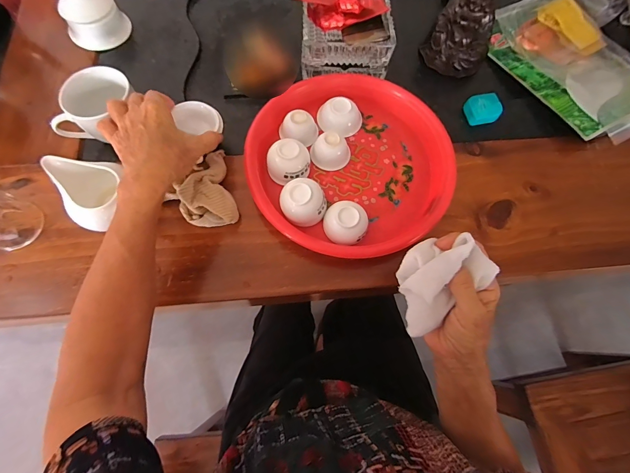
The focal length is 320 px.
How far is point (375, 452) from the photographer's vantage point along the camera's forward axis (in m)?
0.28

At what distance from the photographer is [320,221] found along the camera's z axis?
385mm

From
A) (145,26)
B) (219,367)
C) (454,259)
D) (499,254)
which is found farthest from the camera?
(219,367)

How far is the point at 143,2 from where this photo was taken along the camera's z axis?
1.712 ft

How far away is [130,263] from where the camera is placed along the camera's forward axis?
27.2cm

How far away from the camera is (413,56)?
501 mm

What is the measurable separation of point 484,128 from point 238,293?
0.41 metres

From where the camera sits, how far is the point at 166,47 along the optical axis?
47.9 cm

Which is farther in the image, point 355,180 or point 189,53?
point 189,53

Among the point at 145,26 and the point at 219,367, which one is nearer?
the point at 145,26

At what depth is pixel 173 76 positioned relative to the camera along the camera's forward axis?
463 mm

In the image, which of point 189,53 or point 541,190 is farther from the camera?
point 189,53

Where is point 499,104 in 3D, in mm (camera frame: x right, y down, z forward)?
(257, -183, 442)

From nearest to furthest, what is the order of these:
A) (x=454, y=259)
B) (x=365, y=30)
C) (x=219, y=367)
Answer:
1. (x=454, y=259)
2. (x=365, y=30)
3. (x=219, y=367)

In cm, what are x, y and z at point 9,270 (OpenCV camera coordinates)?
(-34.9, 3.9, 36.3)

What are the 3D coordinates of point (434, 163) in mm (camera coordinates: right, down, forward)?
(154, -94, 407)

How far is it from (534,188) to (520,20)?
0.902 feet

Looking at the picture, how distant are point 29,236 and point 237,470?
0.36 metres

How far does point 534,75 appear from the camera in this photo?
0.47 m

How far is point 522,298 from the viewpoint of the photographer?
1091 millimetres

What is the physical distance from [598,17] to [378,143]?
416 millimetres

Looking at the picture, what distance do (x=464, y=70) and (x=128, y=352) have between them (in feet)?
1.83

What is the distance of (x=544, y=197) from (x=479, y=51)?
233 mm
